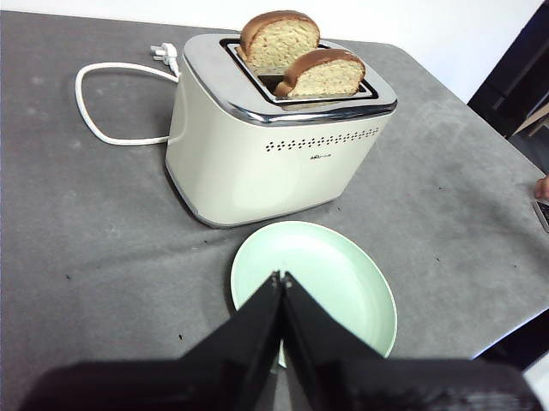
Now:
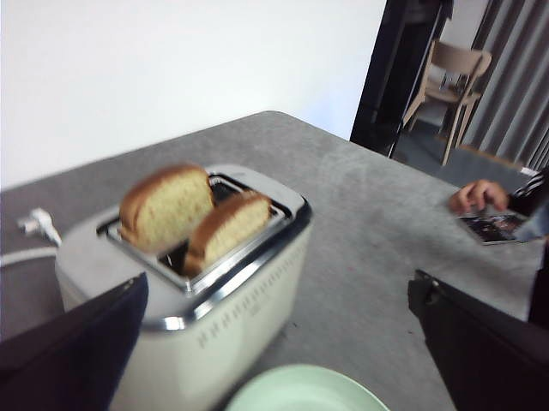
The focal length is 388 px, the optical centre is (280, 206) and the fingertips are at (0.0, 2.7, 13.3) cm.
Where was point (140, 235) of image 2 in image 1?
[250, 57]
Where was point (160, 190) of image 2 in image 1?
[279, 27]
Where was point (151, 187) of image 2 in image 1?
[273, 20]
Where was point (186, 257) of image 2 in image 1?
[280, 83]
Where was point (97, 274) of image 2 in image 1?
[211, 64]
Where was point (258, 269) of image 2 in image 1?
[333, 119]
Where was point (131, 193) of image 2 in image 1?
[255, 19]
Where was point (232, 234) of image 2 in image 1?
[323, 81]
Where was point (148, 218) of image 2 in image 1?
[261, 46]
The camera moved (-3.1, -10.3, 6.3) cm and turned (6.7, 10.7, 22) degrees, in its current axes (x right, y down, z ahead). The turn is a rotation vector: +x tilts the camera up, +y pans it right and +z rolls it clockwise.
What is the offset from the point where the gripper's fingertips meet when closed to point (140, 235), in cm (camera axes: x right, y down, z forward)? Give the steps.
Same point in image 1: (250, 57)
Lens distortion: small
With the camera's turn undone = (250, 57) rotated by (-6.7, -10.7, -22) degrees = (133, 137)
Disparity in y = 137 - 235 = -98 px
Pixels from centre = 137 - 206 = -69 px
Depth = (focal length * move down - pixels from centre * move ahead) / disparity = (388 * (-10.3) - (-69) * 6.3) / (-98) = (-3996.4 - (-434.7)) / (-98) = -3561.7 / (-98) = 36.3 cm
Right of the camera = (x - centre x) * depth / focal length = (140 - 280) * 36.3 / 388 = -13.1 cm
Down from the camera = (y - centre y) * depth / focal length = (235 - 206) * 36.3 / 388 = 2.7 cm
Offset = (right, down, depth) - fingertips = (-13.1, 2.7, 36.3) - (0.0, 2.7, 13.3) = (-13.1, 0.0, 23.0) cm
Would the fingertips close on that exact spot? no
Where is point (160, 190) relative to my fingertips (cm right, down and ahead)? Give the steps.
Same point in image 1: (279, 27)
Lens distortion: small
With the camera's turn undone = (279, 27) rotated by (-6.7, -10.7, -22) degrees = (151, 100)
Disparity in y = 100 - 190 = -90 px
Pixels from centre = 100 - 206 = -106 px
Depth = (focal length * move down - pixels from centre * move ahead) / disparity = (388 * (-10.3) - (-106) * 6.3) / (-90) = (-3996.4 - (-667.8)) / (-90) = -3328.6 / (-90) = 37.0 cm
Right of the camera = (x - centre x) * depth / focal length = (160 - 280) * 37.0 / 388 = -11.4 cm
Down from the camera = (y - centre y) * depth / focal length = (190 - 206) * 37.0 / 388 = -1.5 cm
Offset = (right, down, depth) - fingertips = (-11.4, -1.5, 37.0) - (0.0, 2.7, 13.3) = (-11.4, -4.2, 23.7) cm
Would the fingertips close on that exact spot? no
